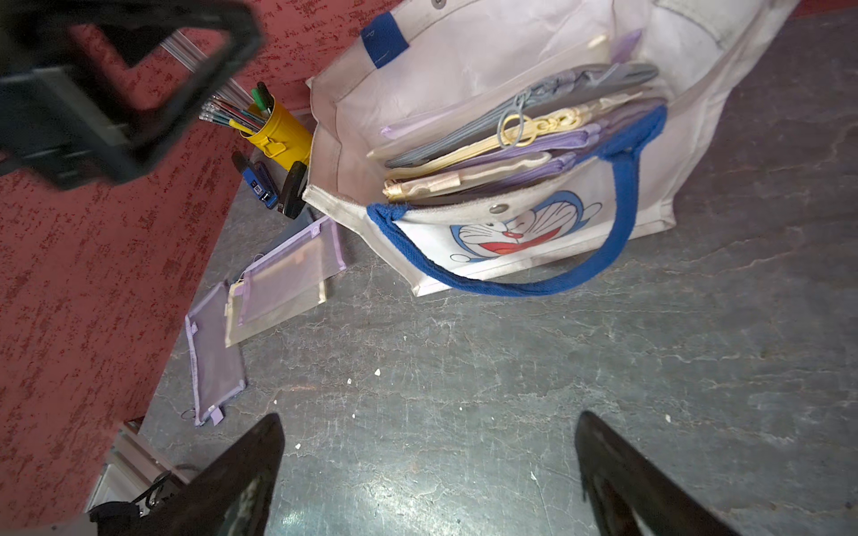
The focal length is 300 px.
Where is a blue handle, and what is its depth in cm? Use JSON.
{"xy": [621, 149], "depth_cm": 15.9}
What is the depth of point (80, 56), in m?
0.108
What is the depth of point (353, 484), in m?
0.388
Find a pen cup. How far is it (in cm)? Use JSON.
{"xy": [284, 140], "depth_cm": 57.7}
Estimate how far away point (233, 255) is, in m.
0.653
